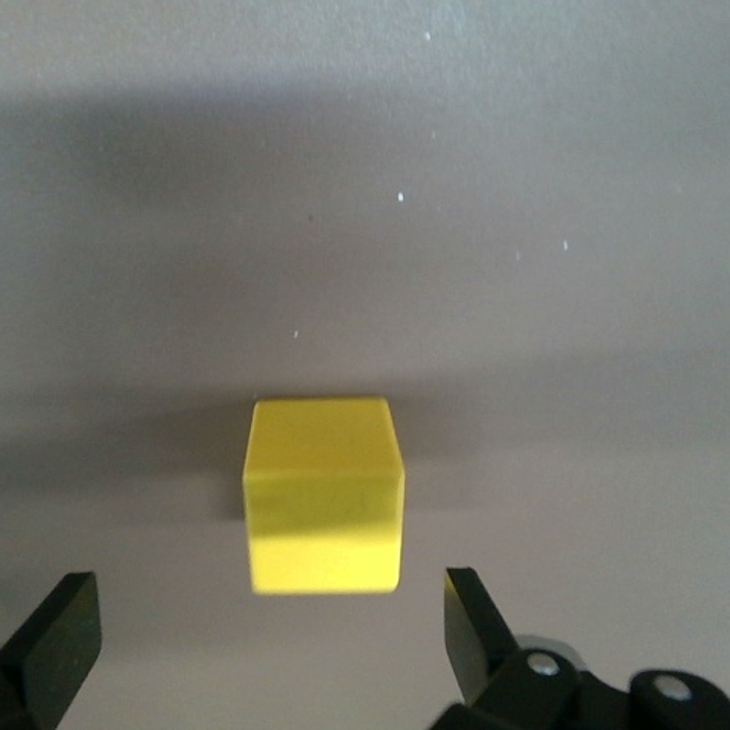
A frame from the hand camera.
the block - width (m) = 0.050
the block depth estimate (m) = 0.184
